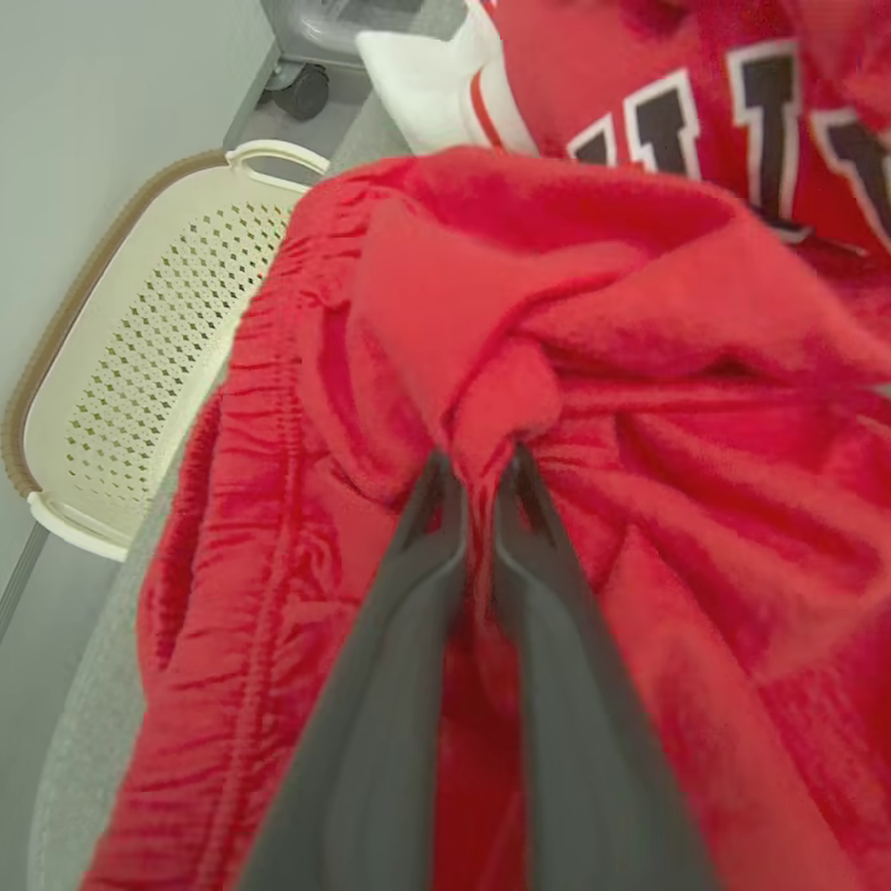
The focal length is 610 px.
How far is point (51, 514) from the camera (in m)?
0.40
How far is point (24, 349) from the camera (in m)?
0.43
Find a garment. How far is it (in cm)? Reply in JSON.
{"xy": [886, 115], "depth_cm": 7.6}
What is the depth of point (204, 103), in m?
0.54
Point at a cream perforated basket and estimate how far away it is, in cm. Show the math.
Position in the image: (133, 350)
Opposite edges: (42, 524), (242, 145)
Apparent span = sqrt((242 - 42)^2 + (524 - 145)^2) = 429 px
True span: about 33.0 cm
Depth = focal length * true span / apparent span = 610 * 33.0 / 429 = 46.9 cm
